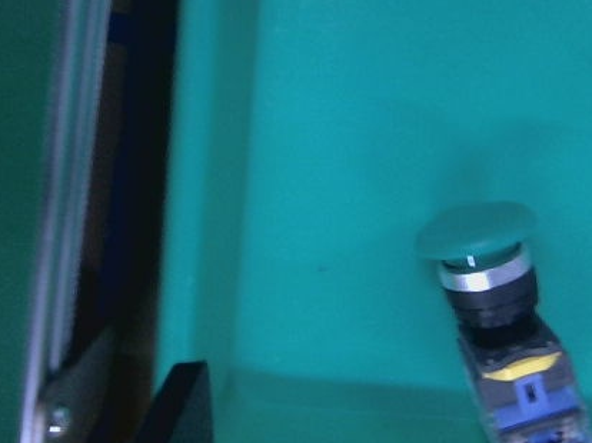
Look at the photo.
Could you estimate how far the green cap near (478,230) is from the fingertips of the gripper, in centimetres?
I'd put it at 5.6 centimetres.
